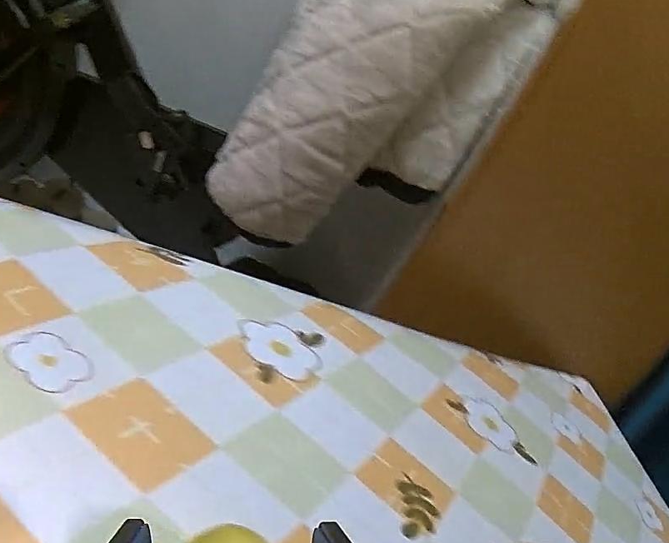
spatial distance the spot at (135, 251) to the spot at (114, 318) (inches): 3.3
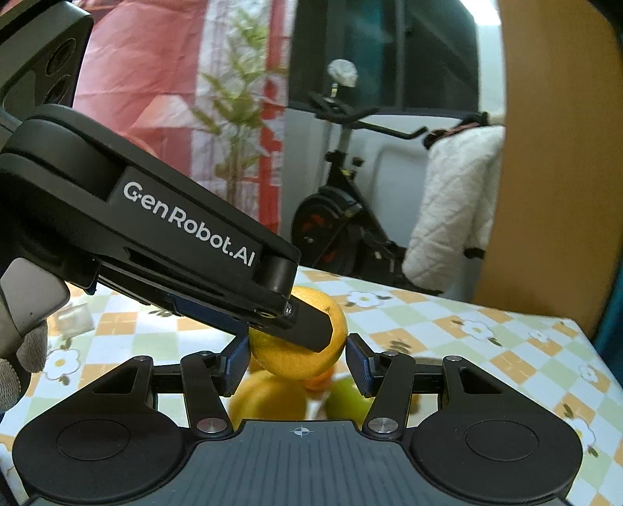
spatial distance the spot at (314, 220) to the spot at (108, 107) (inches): 41.8
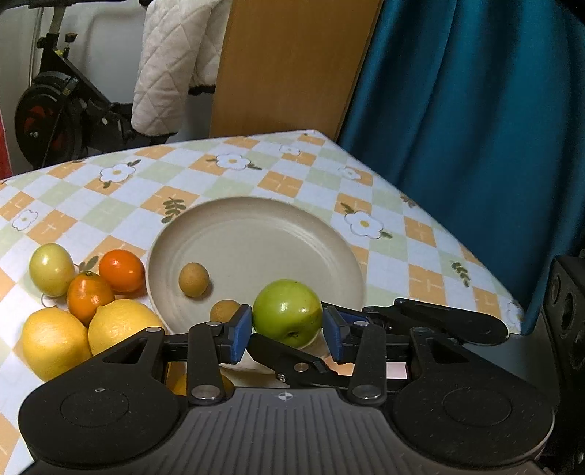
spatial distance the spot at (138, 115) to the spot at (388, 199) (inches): 28.2
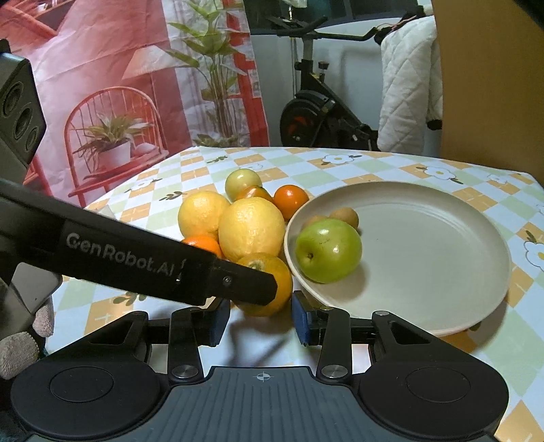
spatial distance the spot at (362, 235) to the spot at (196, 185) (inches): 11.9
